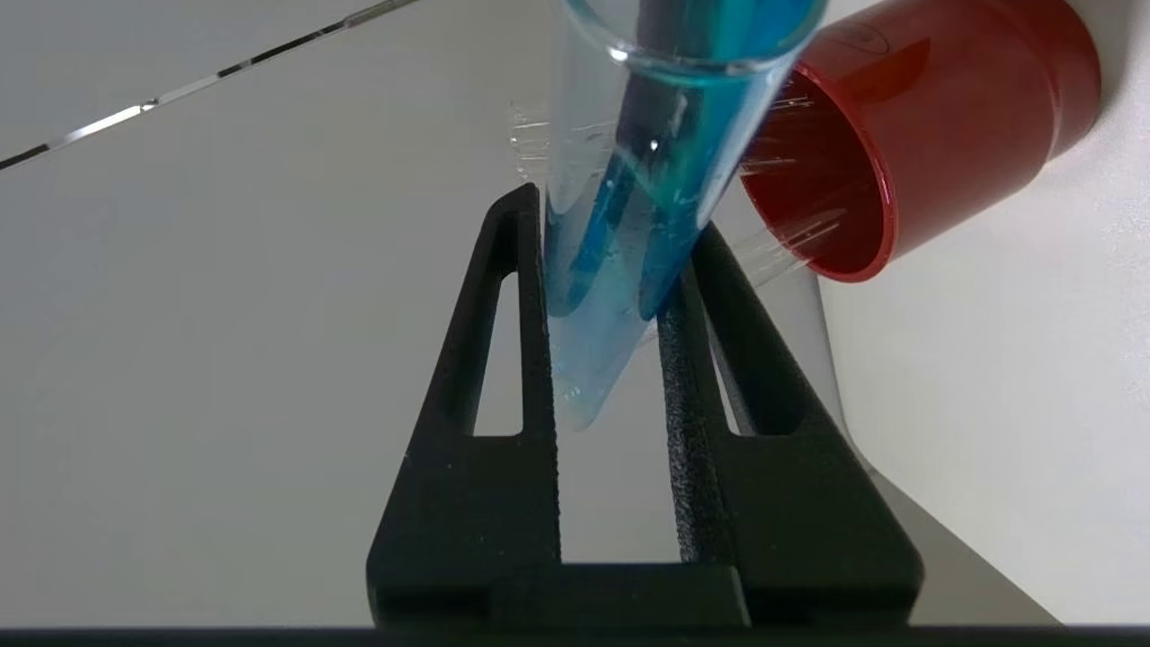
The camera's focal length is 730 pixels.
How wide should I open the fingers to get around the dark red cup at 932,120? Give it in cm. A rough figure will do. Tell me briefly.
The span of the dark red cup at 932,120 from edge to edge is 7 cm.
